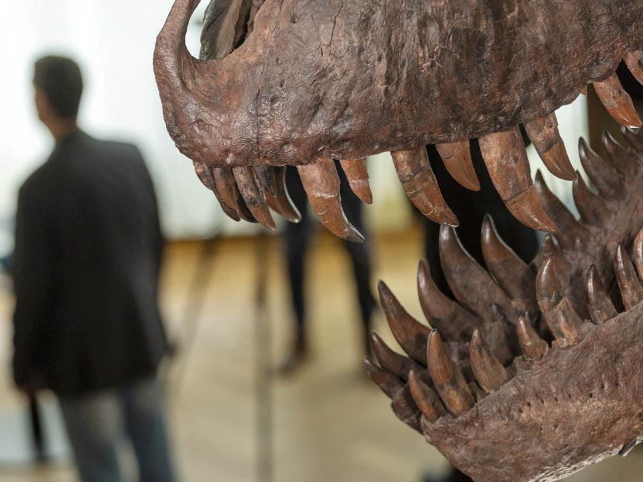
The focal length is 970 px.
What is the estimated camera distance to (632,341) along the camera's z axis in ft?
3.51

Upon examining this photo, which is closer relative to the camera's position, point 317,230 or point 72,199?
point 72,199

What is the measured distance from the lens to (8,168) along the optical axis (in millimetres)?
6937

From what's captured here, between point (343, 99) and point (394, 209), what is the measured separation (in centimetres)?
609

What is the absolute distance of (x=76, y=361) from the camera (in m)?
2.80

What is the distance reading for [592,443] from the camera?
1071 mm

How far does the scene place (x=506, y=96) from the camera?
0.94m

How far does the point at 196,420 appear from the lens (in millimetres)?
4393

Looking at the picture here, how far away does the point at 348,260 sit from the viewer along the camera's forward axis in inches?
185

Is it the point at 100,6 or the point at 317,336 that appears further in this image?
the point at 100,6

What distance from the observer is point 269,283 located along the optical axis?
20.6 feet

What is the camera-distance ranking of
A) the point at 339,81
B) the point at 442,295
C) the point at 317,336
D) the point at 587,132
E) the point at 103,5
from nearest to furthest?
the point at 339,81 < the point at 442,295 < the point at 587,132 < the point at 317,336 < the point at 103,5

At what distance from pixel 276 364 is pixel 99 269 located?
2286 mm

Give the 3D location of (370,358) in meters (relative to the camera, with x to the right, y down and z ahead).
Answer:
(0.06, 0.15, 1.21)

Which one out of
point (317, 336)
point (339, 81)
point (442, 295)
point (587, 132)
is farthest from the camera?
point (317, 336)

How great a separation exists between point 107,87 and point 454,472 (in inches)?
172

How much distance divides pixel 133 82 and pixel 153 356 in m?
4.30

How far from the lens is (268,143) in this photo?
36.0 inches

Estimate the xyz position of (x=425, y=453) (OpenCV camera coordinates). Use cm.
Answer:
(42, 85, 388)

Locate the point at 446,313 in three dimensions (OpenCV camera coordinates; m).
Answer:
(0.16, 0.09, 1.24)

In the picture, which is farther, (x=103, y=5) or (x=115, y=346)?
(x=103, y=5)

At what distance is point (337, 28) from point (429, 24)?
0.29 feet

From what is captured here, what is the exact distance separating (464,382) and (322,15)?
0.45 m
